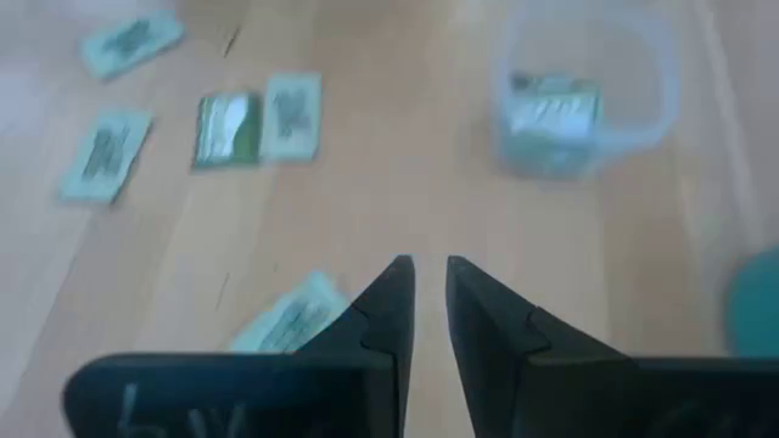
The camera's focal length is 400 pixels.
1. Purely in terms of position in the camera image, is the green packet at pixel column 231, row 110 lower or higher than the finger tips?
Higher.
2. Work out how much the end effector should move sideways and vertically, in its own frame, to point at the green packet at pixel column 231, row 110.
Left: 10.5 centimetres, up: 3.3 centimetres.
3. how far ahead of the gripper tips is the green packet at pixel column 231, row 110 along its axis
About 15.1 centimetres.
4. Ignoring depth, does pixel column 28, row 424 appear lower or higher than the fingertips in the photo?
Lower.
